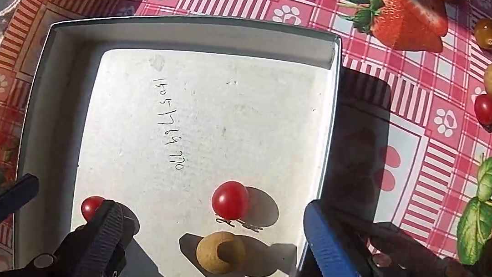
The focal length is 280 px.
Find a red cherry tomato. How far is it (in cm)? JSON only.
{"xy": [230, 200], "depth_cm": 15.1}
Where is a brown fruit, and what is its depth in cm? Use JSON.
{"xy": [220, 252], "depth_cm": 14.4}
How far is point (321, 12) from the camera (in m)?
0.17
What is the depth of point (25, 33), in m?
0.20
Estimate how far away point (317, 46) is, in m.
0.14
